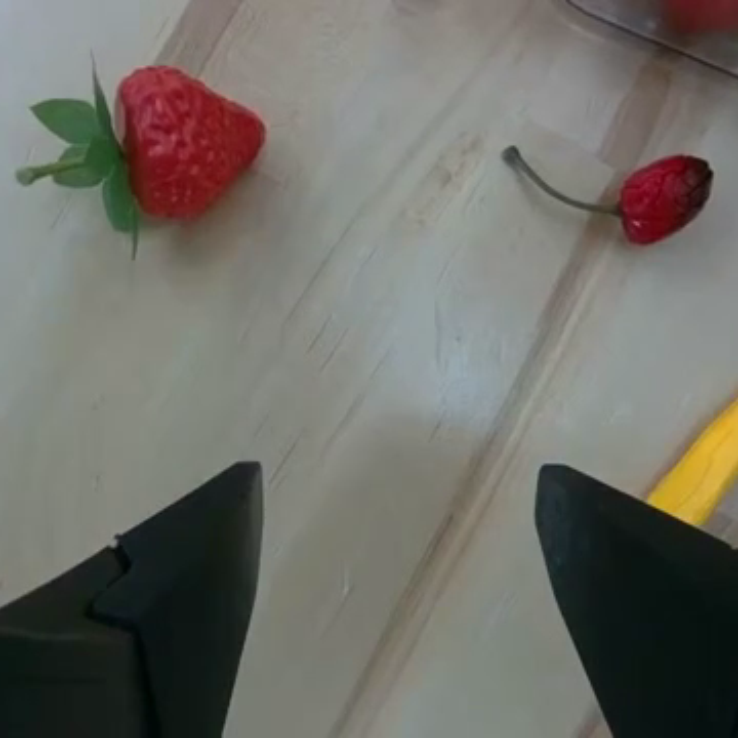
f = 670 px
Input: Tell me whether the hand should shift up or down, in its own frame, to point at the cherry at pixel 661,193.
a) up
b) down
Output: a) up
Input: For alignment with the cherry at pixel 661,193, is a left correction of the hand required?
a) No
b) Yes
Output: a) No
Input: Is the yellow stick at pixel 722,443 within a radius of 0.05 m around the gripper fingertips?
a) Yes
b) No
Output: b) No
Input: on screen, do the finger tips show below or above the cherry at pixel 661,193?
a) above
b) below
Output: b) below
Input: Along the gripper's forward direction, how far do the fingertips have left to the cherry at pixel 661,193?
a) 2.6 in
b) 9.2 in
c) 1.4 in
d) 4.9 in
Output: a) 2.6 in
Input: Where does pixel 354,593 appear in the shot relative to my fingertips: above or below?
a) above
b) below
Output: b) below
